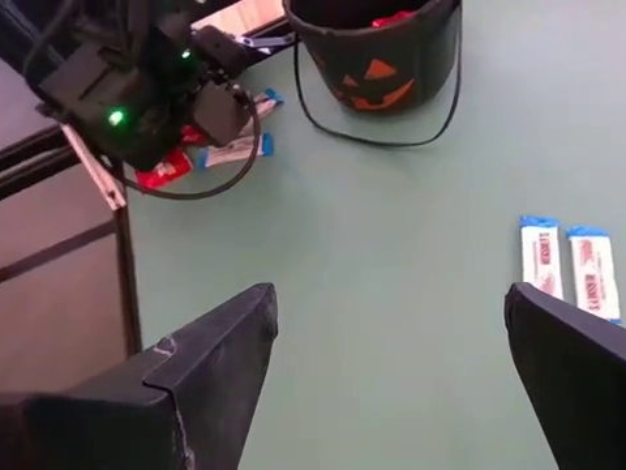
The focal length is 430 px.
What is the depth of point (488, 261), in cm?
38.4
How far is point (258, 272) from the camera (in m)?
0.433
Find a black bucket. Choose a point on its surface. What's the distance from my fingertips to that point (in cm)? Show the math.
Where the fingertips would meet: pixel (400, 307), depth ≈ 10.9 cm
Black bucket: pixel (384, 65), depth ≈ 39.6 cm
Ahead = object depth - fingertip depth = 39.6 - 10.9 = 28.7 cm
Right of the fingertips ≈ 1.3 cm
Down from the fingertips ≈ -17.5 cm
Total distance = √(ahead² + right² + down²) = √(28.7² + 1.3² + (-17.5)²) = 33.6 cm
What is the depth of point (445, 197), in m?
0.424
